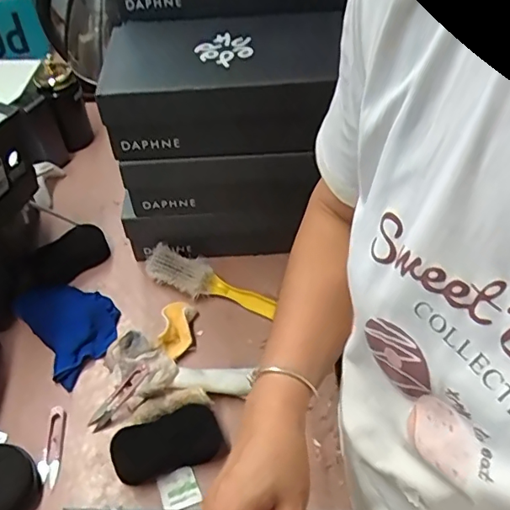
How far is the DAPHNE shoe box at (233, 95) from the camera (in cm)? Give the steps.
Edges: (96, 90), (336, 79)
Actual size ≈ 30.9 cm
Size in pixels = √((336 − 96)² + (90 − 79)²) = 240 px
Focal length ≈ 530 px
Depth = focal length × actual size ÷ size in pixels = 530 × 30.9 ÷ 240 = 68.2 cm
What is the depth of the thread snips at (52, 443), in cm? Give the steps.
Edges: (62, 408), (43, 486)
Actual size ≈ 10.0 cm
Size in pixels = √((62 − 43)² + (486 − 408)²) = 80 px
Depth = focal length × actual size ÷ size in pixels = 530 × 10.0 ÷ 80 = 66.2 cm
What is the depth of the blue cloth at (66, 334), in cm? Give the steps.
Edges: (21, 296), (73, 388)
Actual size ≈ 15.1 cm
Size in pixels = √((73 − 21)² + (388 − 296)²) = 106 px
Depth = focal length × actual size ÷ size in pixels = 530 × 15.1 ÷ 106 = 75.5 cm
